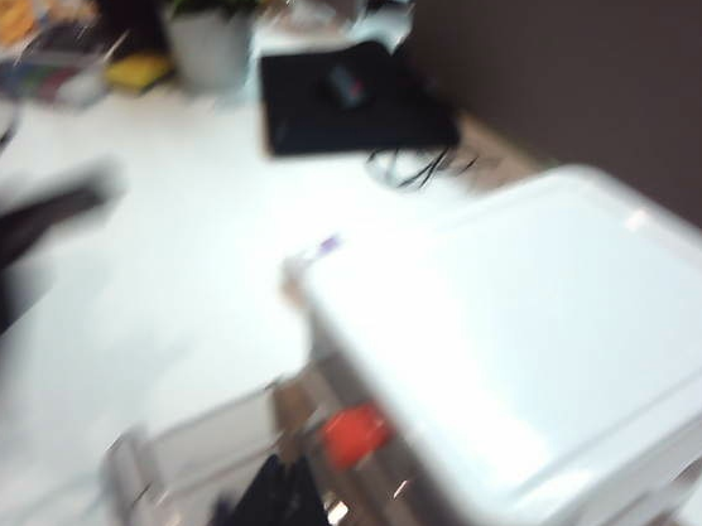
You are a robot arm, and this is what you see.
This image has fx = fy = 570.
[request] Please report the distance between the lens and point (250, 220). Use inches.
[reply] 26.9in
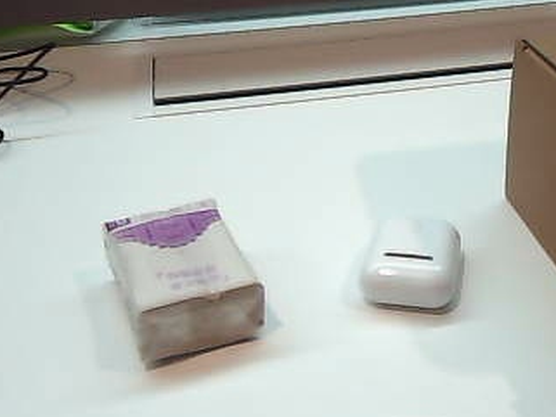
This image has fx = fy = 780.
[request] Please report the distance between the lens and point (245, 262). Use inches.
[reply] 13.4in
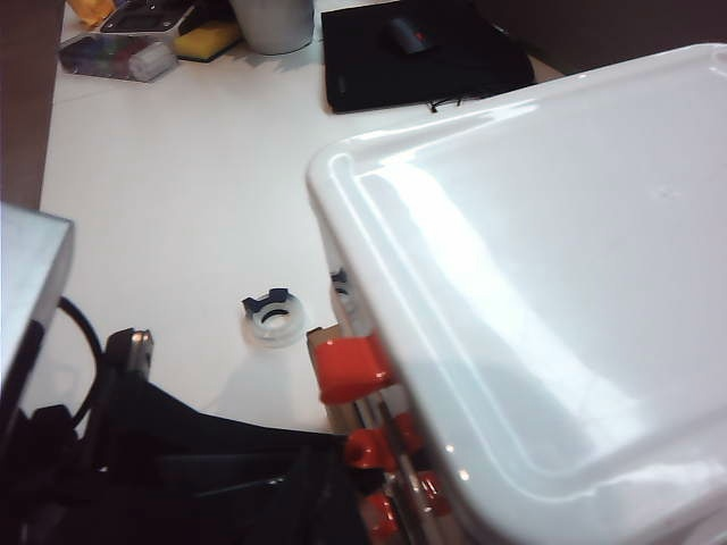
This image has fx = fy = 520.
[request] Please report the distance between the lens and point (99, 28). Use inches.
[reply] 36.1in
